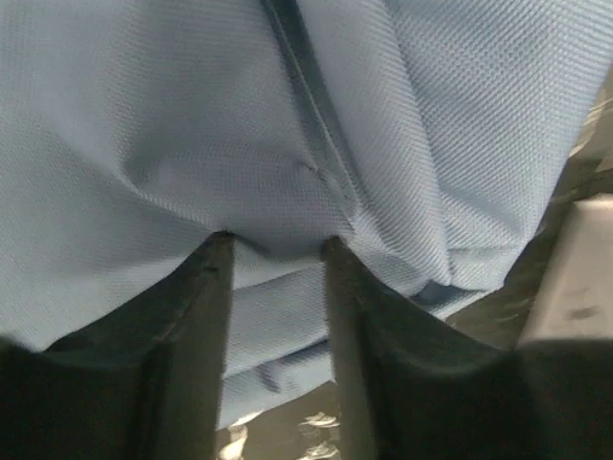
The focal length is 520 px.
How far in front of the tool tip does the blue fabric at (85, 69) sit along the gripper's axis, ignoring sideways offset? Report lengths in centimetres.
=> 2.3
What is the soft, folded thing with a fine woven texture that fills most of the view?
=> A piece of light blue-grey fabric
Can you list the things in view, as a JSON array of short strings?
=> ["light blue-grey fabric", "dark gripper fingers", "blurry pale object at the right edge"]
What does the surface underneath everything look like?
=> It is a dark, brownish-grey surface with some shiny, pale patches.
